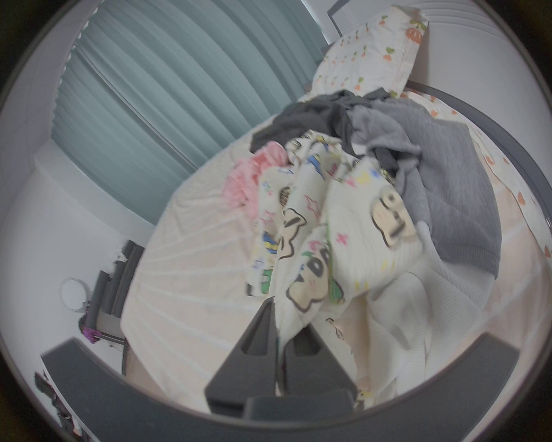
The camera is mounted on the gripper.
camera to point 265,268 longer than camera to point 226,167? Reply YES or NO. NO
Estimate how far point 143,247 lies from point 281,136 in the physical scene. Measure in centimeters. 283.9 cm
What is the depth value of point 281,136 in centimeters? 34.3 cm
